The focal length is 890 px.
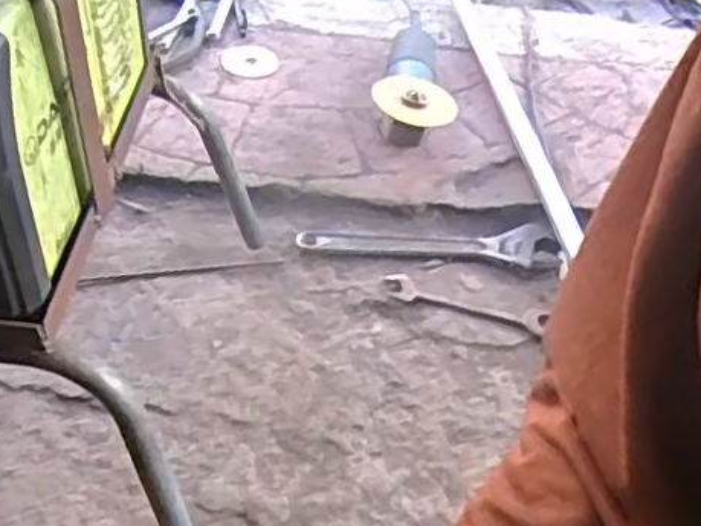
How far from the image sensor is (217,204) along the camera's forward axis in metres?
0.998

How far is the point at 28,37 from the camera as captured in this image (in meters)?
0.470

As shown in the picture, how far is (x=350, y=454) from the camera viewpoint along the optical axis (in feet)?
2.611

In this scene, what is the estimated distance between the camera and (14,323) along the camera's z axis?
1.756ft

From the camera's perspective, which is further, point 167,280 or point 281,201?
point 281,201

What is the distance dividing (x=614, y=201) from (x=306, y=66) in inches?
34.65

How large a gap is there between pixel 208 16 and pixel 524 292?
61.4 cm

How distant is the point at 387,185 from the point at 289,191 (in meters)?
0.116

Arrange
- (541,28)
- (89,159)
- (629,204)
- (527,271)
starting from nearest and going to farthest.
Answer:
(629,204)
(89,159)
(527,271)
(541,28)

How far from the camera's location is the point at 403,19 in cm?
130.2

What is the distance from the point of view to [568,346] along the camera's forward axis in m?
0.373

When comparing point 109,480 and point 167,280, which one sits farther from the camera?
point 167,280

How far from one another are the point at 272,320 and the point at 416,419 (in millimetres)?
171

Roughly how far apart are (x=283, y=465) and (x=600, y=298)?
474 mm

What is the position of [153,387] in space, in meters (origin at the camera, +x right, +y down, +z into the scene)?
(-0.180, 0.112, 0.813)

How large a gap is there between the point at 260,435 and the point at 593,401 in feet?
1.578

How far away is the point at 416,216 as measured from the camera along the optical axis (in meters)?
1.015

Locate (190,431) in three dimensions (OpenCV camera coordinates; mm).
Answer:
(-142, 146, 789)

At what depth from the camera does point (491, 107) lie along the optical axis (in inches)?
46.23

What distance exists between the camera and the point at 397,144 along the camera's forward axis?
1073 mm

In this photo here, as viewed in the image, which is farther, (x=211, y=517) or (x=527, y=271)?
(x=527, y=271)

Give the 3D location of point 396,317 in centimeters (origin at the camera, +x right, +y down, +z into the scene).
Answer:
(4.4, 5.2, 91.2)

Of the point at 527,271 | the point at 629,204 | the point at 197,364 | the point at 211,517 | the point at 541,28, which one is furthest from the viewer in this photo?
the point at 541,28
